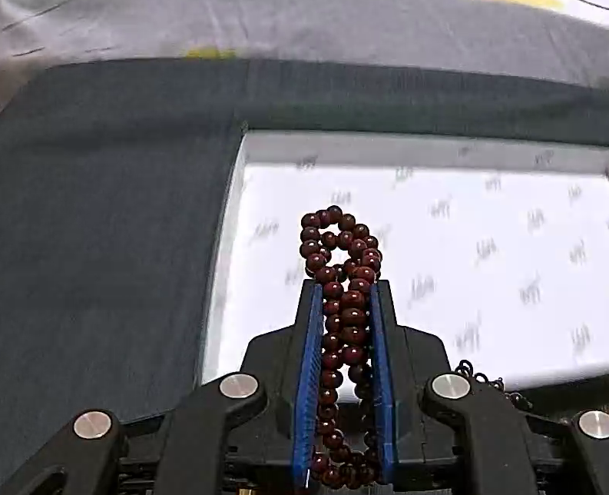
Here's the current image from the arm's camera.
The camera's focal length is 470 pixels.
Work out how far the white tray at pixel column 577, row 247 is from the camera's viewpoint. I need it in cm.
It's 31.0 cm away.
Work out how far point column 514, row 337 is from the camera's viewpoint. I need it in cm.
It's 26.2 cm away.
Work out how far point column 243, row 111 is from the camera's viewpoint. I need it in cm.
It's 43.8 cm away.
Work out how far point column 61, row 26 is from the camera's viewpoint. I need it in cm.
It's 52.9 cm away.
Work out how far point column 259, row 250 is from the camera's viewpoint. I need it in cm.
It's 30.5 cm away.
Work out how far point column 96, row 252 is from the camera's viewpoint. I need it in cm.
It's 30.0 cm away.
